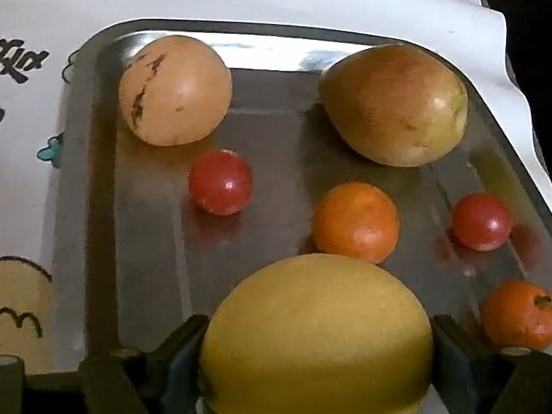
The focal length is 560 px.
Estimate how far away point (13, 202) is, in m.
0.189
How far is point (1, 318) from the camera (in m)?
0.159
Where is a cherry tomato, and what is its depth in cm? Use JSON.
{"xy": [220, 177], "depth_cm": 20.3}
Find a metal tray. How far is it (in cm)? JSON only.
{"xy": [140, 259], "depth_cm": 19.1}
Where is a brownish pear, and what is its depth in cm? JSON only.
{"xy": [391, 99], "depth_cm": 22.3}
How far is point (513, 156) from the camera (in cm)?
26.7
